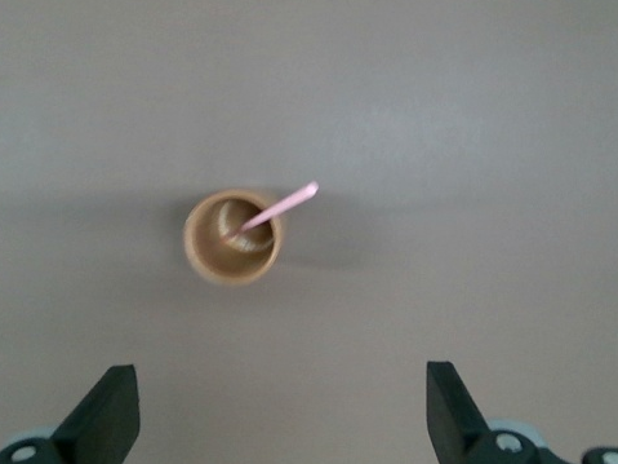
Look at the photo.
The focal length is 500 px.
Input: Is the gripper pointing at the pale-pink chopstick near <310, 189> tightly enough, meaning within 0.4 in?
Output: no
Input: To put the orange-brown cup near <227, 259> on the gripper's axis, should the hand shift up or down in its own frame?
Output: down
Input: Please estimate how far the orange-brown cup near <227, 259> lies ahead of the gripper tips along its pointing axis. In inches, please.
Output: 12.8 in
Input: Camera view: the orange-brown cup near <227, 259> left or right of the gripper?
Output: left
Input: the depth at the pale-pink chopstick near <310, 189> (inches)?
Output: 19.5 in
